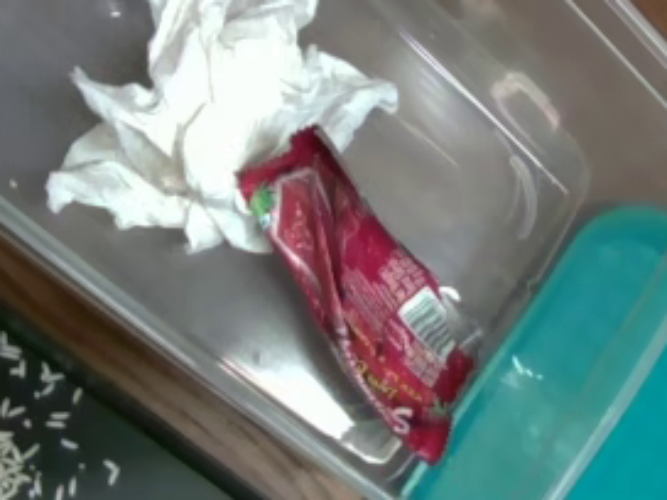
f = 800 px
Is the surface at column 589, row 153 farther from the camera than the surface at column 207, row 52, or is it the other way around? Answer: The surface at column 589, row 153
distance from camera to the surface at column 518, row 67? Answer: 35.0 cm
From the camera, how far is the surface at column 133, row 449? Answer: 30.9 cm
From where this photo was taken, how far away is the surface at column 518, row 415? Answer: 35.2 cm
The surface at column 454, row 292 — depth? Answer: 35.1 cm
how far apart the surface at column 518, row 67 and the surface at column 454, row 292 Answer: 10.4 cm
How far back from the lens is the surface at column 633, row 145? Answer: 32.6 cm
